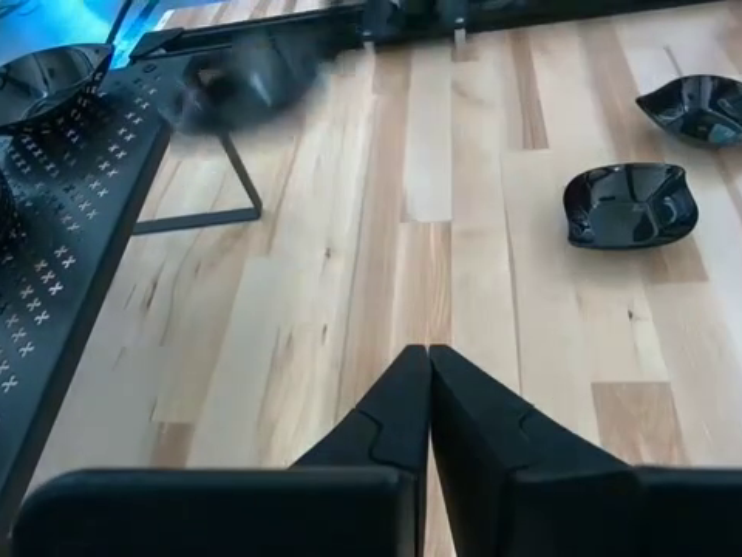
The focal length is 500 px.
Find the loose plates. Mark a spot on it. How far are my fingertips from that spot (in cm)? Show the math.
Where the fingertips would meet: at (430, 371), depth ≈ 11.0 cm
Loose plates: at (631, 205), depth ≈ 36.7 cm
Forward = object depth - fingertip depth = 36.7 - 11.0 = 25.7 cm
Right of the fingertips ≈ 17.2 cm
Down from the fingertips ≈ -7.7 cm
Straight-line distance = sqrt(forward^2 + right^2 + down^2) = sqrt(25.7^2 + 17.2^2 + (-7.7)^2) = 31.9 cm
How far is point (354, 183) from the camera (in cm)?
46.6
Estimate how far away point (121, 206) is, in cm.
26.0
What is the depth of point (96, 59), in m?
0.32
